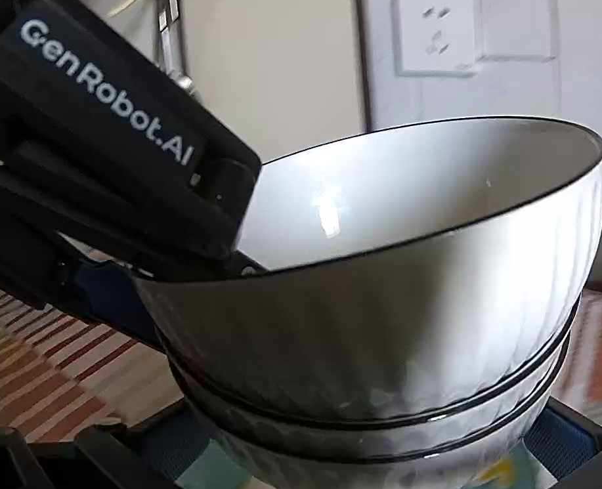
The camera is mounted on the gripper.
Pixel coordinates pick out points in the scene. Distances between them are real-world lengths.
**Quick check: how far is the spot at (232, 91) from the spot at (83, 389)? Answer in a sentence.**
The spot at (232, 91) and the spot at (83, 389) are 37.8 centimeters apart.

**Between the spot at (403, 80) and the spot at (413, 58), how far is it? Answer in a sentence.**
Measured in 3D, the distance from the spot at (413, 58) to the spot at (403, 80) is 2.9 centimeters.

**What distance separates the spot at (403, 80) from the camera? Answer in a sentence.**
The camera depth at the spot at (403, 80) is 49.0 centimeters.

**What is the depth separation between the spot at (544, 83) and the spot at (232, 91), the farther of the two? Answer in a sentence.**
The difference in camera distance, the spot at (232, 91) minus the spot at (544, 83), is 16.8 centimeters.

**distance from the spot at (101, 444) to the spot at (544, 83)? Answer in a sentence.**
Between the spot at (101, 444) and the spot at (544, 83), the distance is 46.5 centimeters.

**is the spot at (413, 58) closer than 100 centimeters to the camera**
Yep

**Where along the depth axis is the spot at (83, 389), counting from the camera? Answer in a sentence.**
Judging by eye, the spot at (83, 389) is 39.5 centimeters from the camera.

